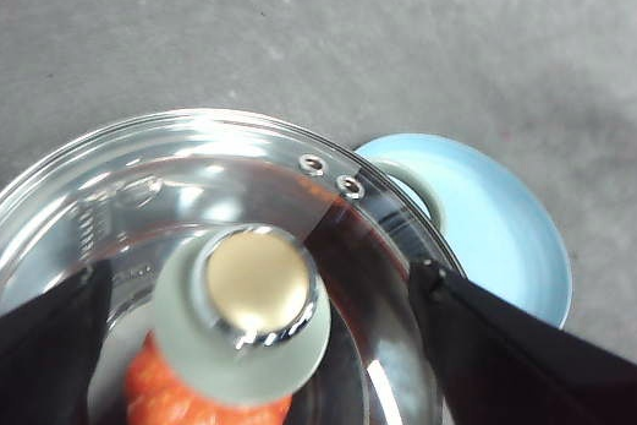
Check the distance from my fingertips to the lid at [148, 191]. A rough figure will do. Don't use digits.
Nineteen centimetres.
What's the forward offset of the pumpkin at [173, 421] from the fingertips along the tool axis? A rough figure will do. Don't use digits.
Eight centimetres.
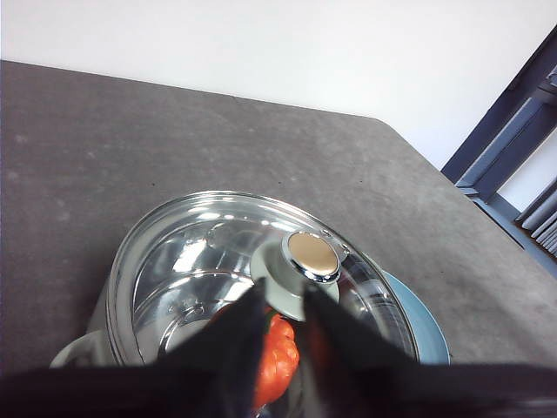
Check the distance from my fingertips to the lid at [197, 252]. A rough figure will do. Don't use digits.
Twenty-four centimetres.
